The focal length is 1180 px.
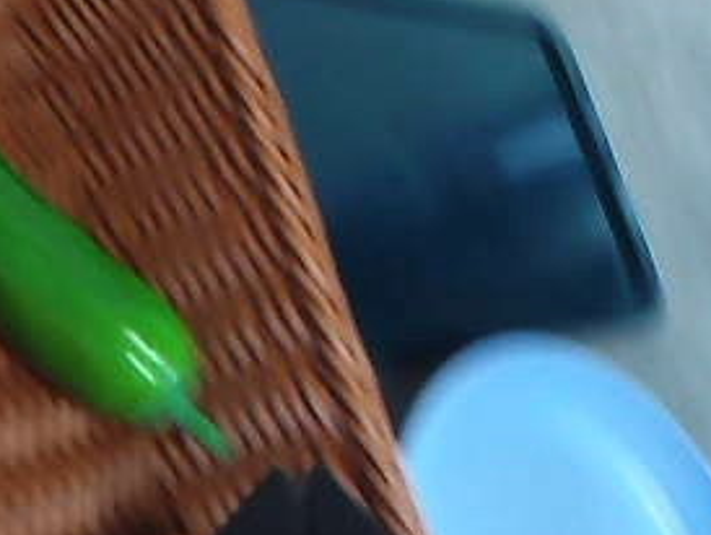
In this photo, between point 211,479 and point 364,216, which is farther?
point 364,216

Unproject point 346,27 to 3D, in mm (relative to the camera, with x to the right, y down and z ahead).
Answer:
(-4, -95, 460)

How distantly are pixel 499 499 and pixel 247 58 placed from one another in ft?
0.61

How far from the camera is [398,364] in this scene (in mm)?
407

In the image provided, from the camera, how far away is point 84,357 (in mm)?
276

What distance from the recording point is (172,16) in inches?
12.86

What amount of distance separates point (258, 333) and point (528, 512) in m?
0.16

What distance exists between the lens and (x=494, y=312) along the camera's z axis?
0.45m

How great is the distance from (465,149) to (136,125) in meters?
0.19

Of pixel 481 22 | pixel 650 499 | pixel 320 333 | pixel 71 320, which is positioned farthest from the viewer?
pixel 481 22

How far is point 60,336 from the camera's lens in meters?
0.28

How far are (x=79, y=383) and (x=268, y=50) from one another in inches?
7.14

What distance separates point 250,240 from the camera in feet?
1.02

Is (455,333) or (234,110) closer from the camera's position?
(234,110)

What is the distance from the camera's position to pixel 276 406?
0.997 ft

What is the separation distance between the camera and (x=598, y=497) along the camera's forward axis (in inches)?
17.82

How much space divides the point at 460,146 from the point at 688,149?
7.86 inches

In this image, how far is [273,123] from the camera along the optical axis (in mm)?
318

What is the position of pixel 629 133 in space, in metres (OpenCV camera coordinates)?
(0.137, -0.067, 0.591)

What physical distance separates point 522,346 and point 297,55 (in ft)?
0.44

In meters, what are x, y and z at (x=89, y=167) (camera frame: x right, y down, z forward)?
(-0.075, -0.028, 0.331)

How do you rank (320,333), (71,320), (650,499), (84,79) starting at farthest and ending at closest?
(650,499), (84,79), (320,333), (71,320)

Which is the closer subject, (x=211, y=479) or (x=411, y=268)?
(x=211, y=479)
